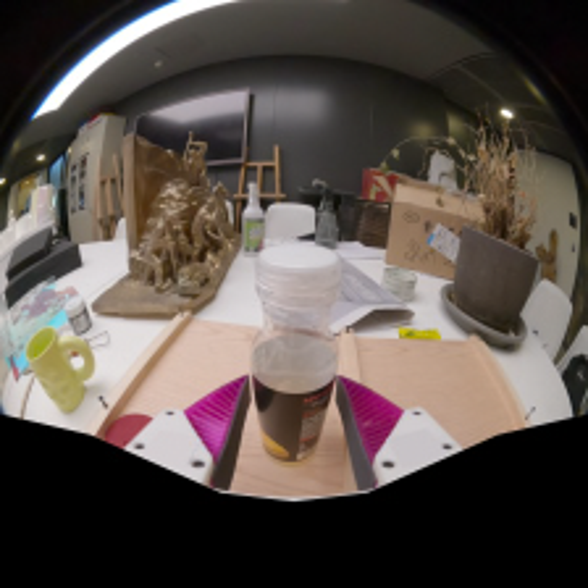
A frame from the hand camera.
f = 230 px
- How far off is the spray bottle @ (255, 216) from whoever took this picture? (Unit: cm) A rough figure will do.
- approx. 65 cm
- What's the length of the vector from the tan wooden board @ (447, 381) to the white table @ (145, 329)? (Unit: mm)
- approx. 498 mm
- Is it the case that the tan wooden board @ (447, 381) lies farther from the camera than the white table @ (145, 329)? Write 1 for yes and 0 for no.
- 0
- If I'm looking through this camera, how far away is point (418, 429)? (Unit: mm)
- approx. 77 mm
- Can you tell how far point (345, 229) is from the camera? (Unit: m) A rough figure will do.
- approx. 2.04 m
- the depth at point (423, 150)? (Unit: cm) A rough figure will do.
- approx. 183 cm
